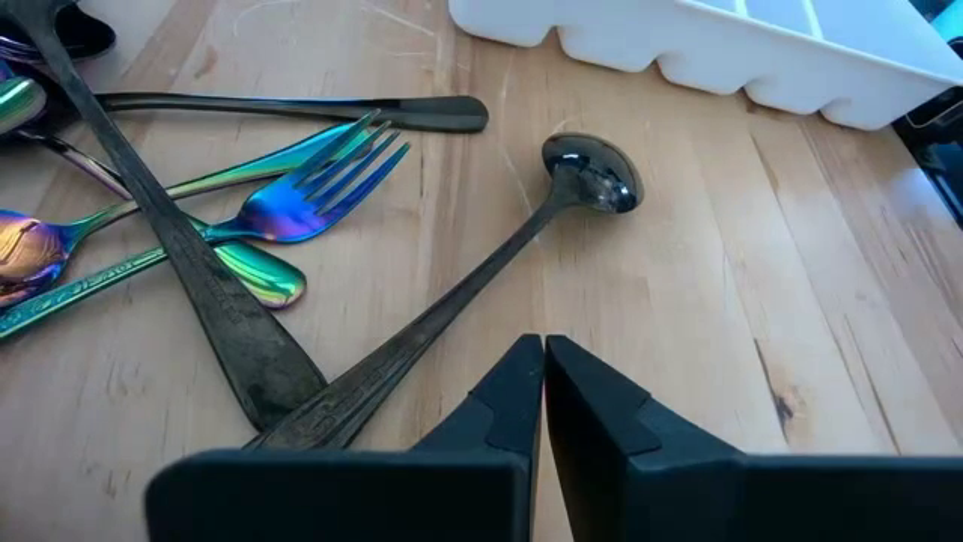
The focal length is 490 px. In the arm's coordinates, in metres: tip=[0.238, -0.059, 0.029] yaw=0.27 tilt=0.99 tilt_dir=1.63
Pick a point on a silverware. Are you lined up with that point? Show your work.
Silverware: at (292, 210)
Spot straight below the gripper: (484, 412)
Error right in the image ≈ -0.063 m
Error up in the image ≈ 0.052 m
Image right, in the arm's axes = (cos(yaw), sin(yaw)) = (cos(0.27), sin(0.27)) = (0.964, 0.267)
Image up, in the arm's axes = (-sin(yaw), cos(yaw)) = (-0.267, 0.964)
Move = error right × image right + error up × image up = -0.063 × (0.964, 0.267) + 0.052 × (-0.267, 0.964) = (-0.075, 0.033) m
Goal = tip + move = (0.238, -0.059) + (-0.075, 0.033) = (0.163, -0.026) m
Distance to move = √((-0.075)² + 0.033²) = 0.082 m
Lined up (within 0.02 m)? 0.082 ≥ 0.02, so no
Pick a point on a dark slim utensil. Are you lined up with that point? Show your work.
Dark slim utensil: at (596, 182)
Spot straight below the gripper: (484, 412)
Error right in the image ≈ 0.038 m
Error up in the image ≈ 0.085 m
Image right, in the arm's axes = (cos(yaw), sin(yaw)) = (cos(0.27), sin(0.27)) = (0.964, 0.267)
Image up, in the arm's axes = (-sin(yaw), cos(yaw)) = (-0.267, 0.964)
Move = error right × image right + error up × image up = 0.038 × (0.964, 0.267) + 0.085 × (-0.267, 0.964) = (0.014, 0.092) m
Goal = tip + move = (0.238, -0.059) + (0.014, 0.092) = (0.252, 0.033) m
Distance to move = √(0.014² + 0.092²) = 0.093 m
Lined up (within 0.02 m)? 0.093 ≥ 0.02, so no
